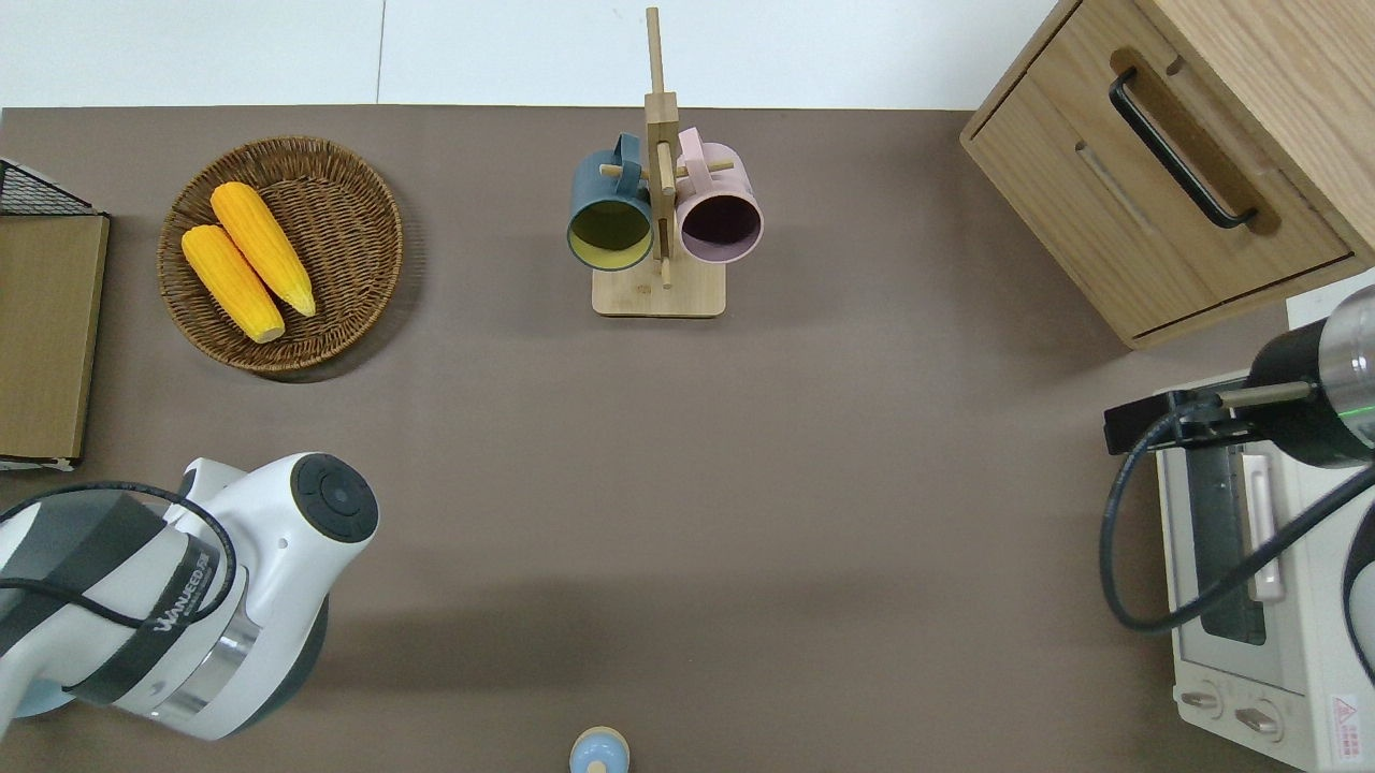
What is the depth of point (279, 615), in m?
0.454
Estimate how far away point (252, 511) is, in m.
0.476
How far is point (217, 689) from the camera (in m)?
0.427
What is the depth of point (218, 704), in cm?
43.0
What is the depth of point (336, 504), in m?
0.489
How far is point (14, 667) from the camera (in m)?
0.362
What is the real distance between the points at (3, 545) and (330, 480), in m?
0.161
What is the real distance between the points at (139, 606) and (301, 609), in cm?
8.6
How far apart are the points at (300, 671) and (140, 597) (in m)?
0.106
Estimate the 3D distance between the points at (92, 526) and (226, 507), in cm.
9.7
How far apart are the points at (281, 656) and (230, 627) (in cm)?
3.6
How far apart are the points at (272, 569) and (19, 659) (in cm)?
11.9
